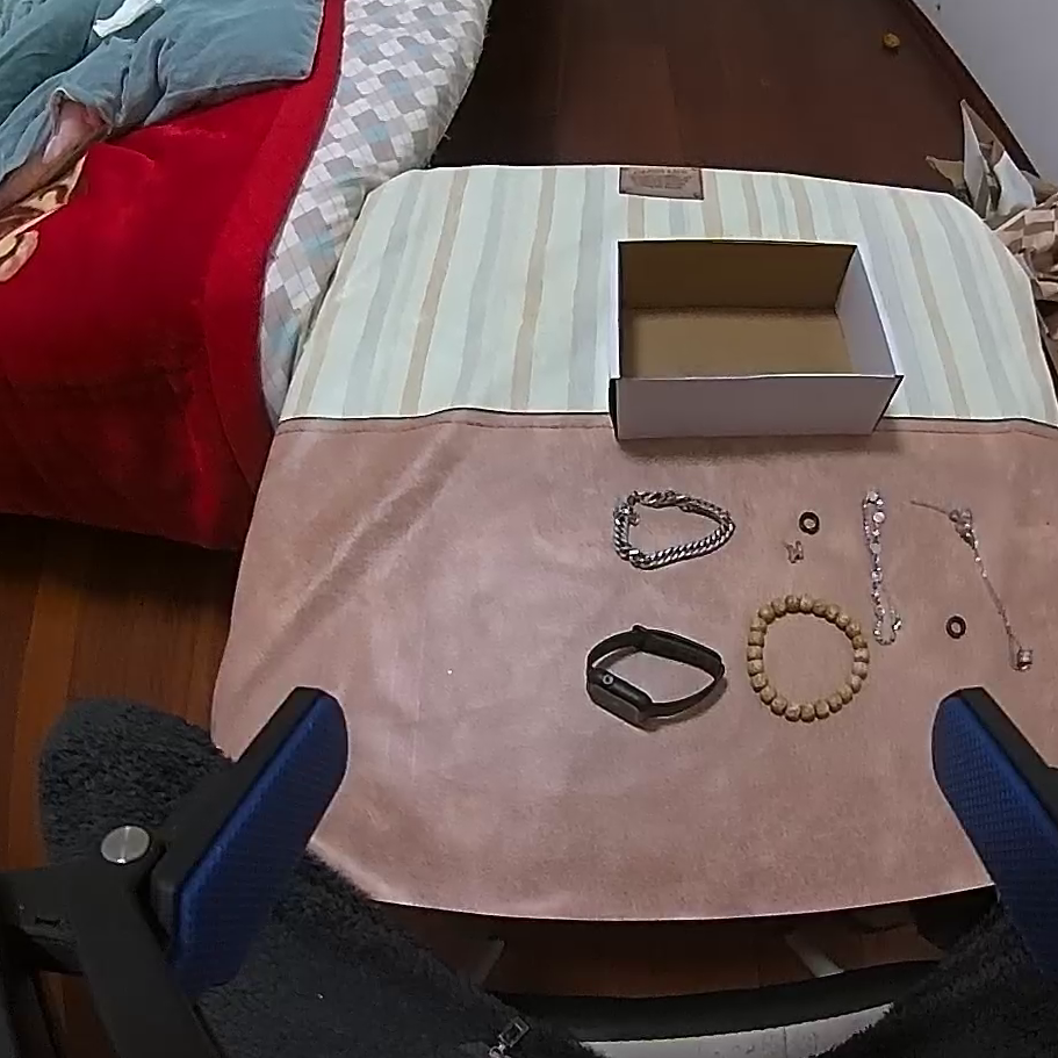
(1) Looking at the gripper camera image, is the black watch narrower than 5 centimetres? Answer yes or no.
Solution: No
(2) To place the cardboard box at (x=735, y=337) at the tiny charm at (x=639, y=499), would a person move it down or up in the picture?
Solution: Down
(3) Which way, up or down in the image, would the black watch have to slide to end up at the tiny charm?
Solution: Up
